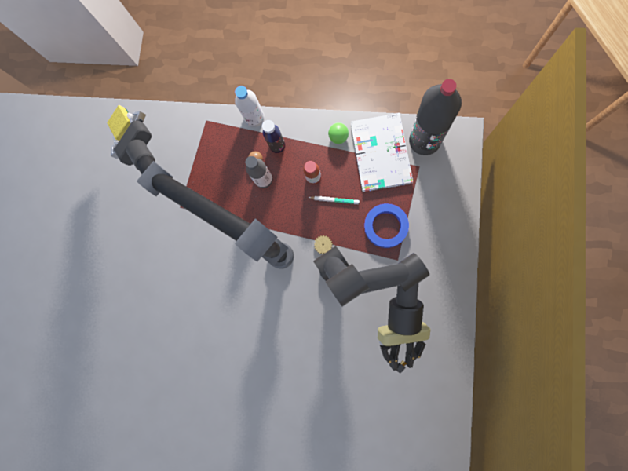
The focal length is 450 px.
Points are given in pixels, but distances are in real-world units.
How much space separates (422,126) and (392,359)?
54.7 cm

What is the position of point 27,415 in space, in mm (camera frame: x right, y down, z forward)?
(-773, 487, 1208)

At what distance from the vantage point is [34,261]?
1.27 metres

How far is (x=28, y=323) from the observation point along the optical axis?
1248 millimetres

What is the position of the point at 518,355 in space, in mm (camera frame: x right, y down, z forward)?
(453, 267, 991)

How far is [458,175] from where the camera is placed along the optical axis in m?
1.21

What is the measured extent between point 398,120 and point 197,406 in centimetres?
93.7

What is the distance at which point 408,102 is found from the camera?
1992 mm

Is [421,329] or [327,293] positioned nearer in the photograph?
[421,329]

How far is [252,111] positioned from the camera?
3.900ft

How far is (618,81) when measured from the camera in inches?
75.86

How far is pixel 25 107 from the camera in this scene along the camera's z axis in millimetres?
1353

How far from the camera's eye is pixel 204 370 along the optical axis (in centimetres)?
118.7

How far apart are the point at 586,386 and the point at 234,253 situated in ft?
4.89

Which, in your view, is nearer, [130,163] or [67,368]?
[130,163]

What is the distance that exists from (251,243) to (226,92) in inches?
58.90

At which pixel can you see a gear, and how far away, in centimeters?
(320, 242), 120.0 centimeters

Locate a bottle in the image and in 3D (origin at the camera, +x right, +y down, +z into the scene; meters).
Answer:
[312,173], at (-0.005, -0.161, 1.155)
